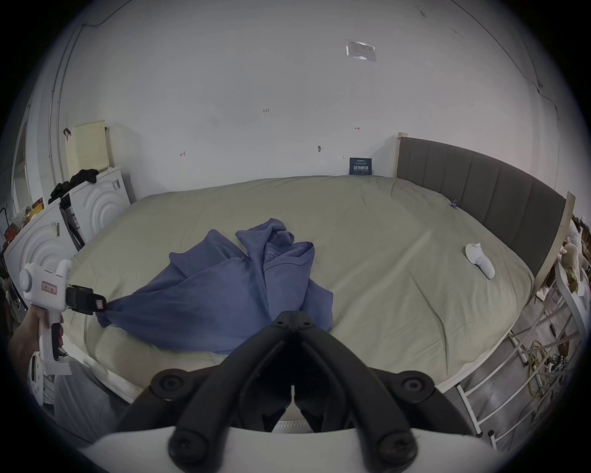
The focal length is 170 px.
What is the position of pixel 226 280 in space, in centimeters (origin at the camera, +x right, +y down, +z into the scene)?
(-14.1, 9.0, 33.4)

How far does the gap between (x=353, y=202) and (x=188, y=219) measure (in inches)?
26.19

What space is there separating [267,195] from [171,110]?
103.8 centimetres

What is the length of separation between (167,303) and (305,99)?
1.237 m

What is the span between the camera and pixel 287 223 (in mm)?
543

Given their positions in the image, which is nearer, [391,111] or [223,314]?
[223,314]

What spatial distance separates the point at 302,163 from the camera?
1129 mm

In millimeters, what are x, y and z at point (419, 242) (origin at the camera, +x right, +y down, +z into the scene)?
(354, 17, 421)

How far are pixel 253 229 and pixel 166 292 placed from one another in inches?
11.67

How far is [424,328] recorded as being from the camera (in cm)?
22.3

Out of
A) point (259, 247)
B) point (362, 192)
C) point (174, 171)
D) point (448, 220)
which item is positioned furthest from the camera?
point (174, 171)

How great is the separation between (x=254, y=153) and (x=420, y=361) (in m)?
1.258

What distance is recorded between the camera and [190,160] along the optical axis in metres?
1.044

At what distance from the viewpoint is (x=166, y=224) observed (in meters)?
0.597

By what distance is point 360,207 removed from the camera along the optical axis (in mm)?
630

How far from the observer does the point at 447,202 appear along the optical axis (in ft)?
1.954

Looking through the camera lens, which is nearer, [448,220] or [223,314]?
[223,314]

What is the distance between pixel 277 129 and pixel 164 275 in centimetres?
104.7

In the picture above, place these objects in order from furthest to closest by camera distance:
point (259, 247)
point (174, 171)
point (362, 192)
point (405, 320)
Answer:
point (174, 171)
point (362, 192)
point (259, 247)
point (405, 320)

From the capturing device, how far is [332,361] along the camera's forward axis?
2.28 inches

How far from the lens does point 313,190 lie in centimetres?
81.5

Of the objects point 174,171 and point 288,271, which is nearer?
point 288,271

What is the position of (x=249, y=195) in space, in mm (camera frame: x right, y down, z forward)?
(-225, -201, 814)
